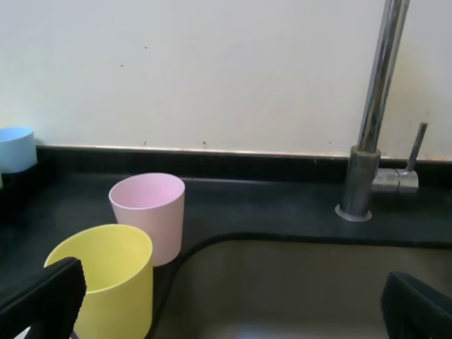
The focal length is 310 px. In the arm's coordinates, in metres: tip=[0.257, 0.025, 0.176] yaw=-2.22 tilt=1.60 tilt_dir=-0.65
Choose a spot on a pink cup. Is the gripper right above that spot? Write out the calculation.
Pink cup: at (149, 212)
Where the gripper would land: below the image
Offset right in the image ≈ -0.087 m
Offset up in the image ≈ 0.174 m
Image right, in the arm's axes = (cos(yaw), sin(yaw)) = (cos(-2.22), sin(-2.22)) = (-0.605, -0.797)
Image up, in the arm's axes = (-sin(yaw), cos(yaw)) = (0.797, -0.605)
Move = offset right · image right + offset up · image up = -0.087 · (-0.605, -0.797) + 0.174 · (0.797, -0.605) = (0.191, -0.036) m
Goal = tip + move = (0.257, 0.025) + (0.191, -0.036) = (0.448, -0.011) m
Distance to move = √(0.191² + (-0.036)²) = 0.194 m
Lined up (within 0.02 m)? 0.194 ≥ 0.02, so no
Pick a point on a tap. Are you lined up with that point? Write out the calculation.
Tap: at (376, 112)
Where the gripper would land: below the image
Offset right in the image ≈ 0.171 m
Offset up in the image ≈ 0.307 m
Image right, in the arm's axes = (cos(yaw), sin(yaw)) = (cos(-2.22), sin(-2.22)) = (-0.605, -0.797)
Image up, in the arm's axes = (-sin(yaw), cos(yaw)) = (0.797, -0.605)
Move = offset right · image right + offset up · image up = 0.171 · (-0.605, -0.797) + 0.307 · (0.797, -0.605) = (0.141, -0.322) m
Goal = tip + move = (0.257, 0.025) + (0.141, -0.322) = (0.398, -0.297) m
Distance to move = √(0.141² + (-0.322)²) = 0.352 m
Lined up (within 0.02 m)? 0.352 ≥ 0.02, so no
